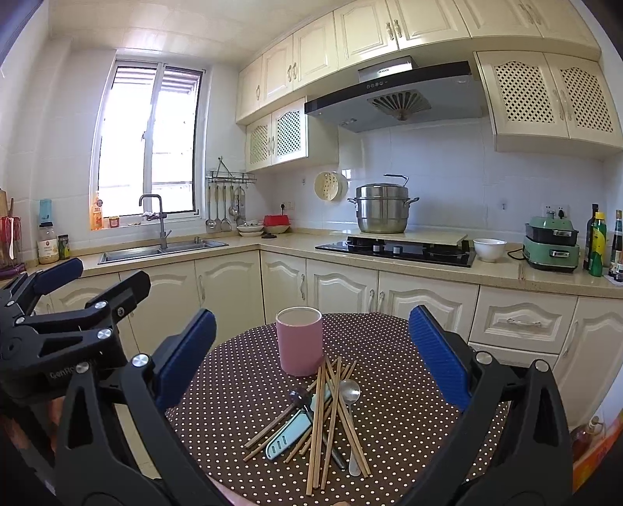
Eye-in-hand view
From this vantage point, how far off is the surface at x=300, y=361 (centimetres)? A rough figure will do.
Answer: Estimated at 38 cm.
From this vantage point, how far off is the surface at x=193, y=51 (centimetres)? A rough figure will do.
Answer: Estimated at 133 cm.
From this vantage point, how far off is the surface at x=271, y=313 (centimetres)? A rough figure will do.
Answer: Estimated at 148 cm.
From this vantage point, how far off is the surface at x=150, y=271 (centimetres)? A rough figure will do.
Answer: Estimated at 99 cm.
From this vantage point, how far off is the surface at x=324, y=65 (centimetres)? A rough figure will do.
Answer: Estimated at 115 cm.
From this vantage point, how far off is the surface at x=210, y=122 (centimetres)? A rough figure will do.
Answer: Estimated at 169 cm.
